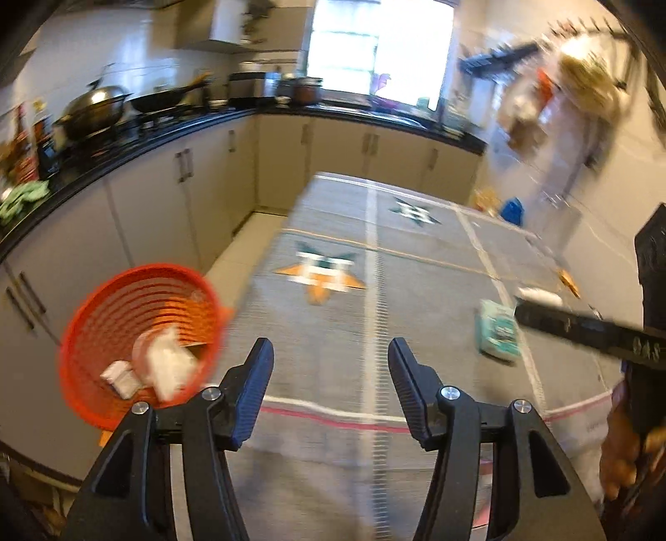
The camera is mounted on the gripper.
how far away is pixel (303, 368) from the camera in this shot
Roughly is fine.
~21 centimetres
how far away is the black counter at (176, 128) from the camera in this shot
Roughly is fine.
~71 centimetres
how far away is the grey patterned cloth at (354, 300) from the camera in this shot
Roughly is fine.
~28 centimetres
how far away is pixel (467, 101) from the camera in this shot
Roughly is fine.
~134 centimetres
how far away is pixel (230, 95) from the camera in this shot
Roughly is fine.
~124 centimetres
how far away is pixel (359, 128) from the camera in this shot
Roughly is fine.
~133 centimetres
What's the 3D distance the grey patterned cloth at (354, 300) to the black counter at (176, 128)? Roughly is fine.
~95 centimetres
